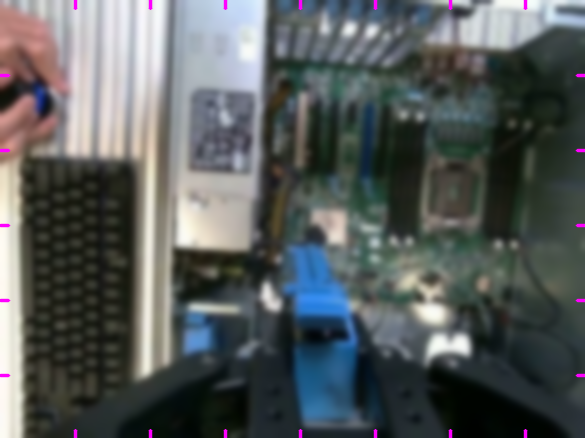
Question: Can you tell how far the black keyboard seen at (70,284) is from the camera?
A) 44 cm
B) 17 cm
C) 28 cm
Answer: A

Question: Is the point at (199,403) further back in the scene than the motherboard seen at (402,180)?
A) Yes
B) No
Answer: B

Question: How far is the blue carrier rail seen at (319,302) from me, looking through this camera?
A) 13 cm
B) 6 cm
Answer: A

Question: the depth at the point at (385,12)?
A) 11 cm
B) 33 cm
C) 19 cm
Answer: B

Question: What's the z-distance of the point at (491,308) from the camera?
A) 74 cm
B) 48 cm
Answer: B

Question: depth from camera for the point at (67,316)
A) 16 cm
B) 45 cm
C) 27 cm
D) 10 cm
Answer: B

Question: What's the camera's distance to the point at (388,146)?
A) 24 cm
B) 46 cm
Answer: B

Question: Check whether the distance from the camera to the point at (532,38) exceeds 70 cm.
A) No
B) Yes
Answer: A

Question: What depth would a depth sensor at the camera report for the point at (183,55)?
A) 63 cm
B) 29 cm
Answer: B

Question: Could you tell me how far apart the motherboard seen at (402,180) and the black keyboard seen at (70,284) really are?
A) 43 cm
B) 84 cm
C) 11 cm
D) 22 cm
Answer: A

